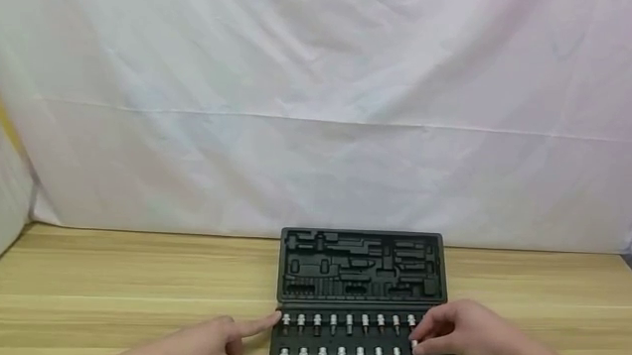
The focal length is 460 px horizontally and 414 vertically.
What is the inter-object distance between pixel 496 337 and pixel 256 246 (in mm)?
409

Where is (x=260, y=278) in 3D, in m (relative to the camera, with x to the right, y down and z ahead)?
(-0.080, 0.162, 0.665)

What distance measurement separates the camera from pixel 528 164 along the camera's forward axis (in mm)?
706

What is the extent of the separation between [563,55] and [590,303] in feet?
1.357

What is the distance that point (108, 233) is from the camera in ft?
2.478

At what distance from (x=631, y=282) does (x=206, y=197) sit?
70.9 cm

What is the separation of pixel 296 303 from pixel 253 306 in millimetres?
56

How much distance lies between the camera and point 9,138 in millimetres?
706

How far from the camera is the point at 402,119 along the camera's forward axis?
2.290 ft

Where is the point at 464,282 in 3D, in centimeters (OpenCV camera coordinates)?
(23.6, 18.4, 69.9)

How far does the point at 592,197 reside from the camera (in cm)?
71.8

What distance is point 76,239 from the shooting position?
2.420 ft

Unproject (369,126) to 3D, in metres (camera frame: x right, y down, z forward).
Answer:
(0.081, -0.084, 0.704)

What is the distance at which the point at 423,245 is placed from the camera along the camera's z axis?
67.2 centimetres

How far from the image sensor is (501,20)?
633mm

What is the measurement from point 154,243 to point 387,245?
35.3cm

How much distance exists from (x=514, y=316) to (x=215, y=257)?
0.455 meters

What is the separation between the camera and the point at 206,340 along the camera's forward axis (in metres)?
0.480
